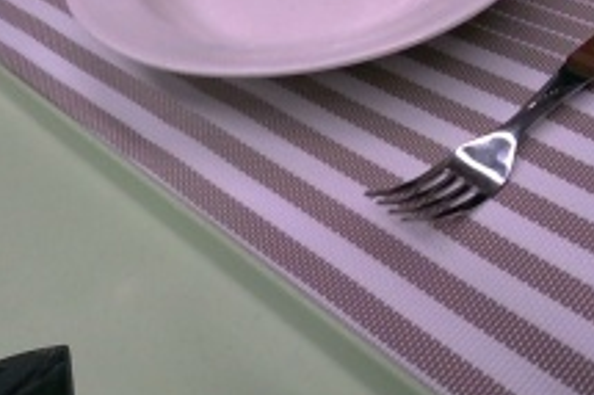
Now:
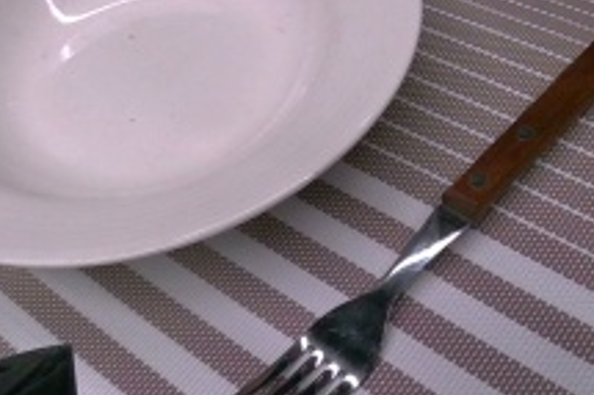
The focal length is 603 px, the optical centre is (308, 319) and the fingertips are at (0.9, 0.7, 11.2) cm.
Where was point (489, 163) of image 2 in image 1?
out of view
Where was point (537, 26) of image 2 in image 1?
out of view
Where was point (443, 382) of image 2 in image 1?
[565, 198]
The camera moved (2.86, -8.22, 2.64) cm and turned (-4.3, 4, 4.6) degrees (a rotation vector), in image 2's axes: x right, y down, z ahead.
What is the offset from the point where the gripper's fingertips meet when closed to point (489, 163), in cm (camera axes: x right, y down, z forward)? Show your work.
In image 1: out of view, so can't triangulate
Depth: about 19.9 cm
Right of the camera = (x - centre x) * depth / focal length = (489 - 308) * 19.9 / 603 = 6.0 cm
Down from the camera = (y - centre y) * depth / focal length = (163 - 319) * 19.9 / 603 = -5.1 cm
From the fingertips = (right, down, depth) - fingertips = (6.0, -5.1, 19.9) - (0.9, 0.7, 11.2) = (5.1, -5.8, 8.7) cm
Would closing now pinch that exact spot? no
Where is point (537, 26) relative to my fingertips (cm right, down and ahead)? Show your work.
In image 1: out of view, so can't triangulate
Depth: about 24.4 cm
Right of the camera: about 9.4 cm
Down from the camera: about -12.0 cm
From the fingertips = (right, down, depth) - fingertips = (9.4, -12.0, 24.4) - (0.9, 0.7, 11.2) = (8.5, -12.7, 13.2) cm
Would closing now pinch that exact spot? no
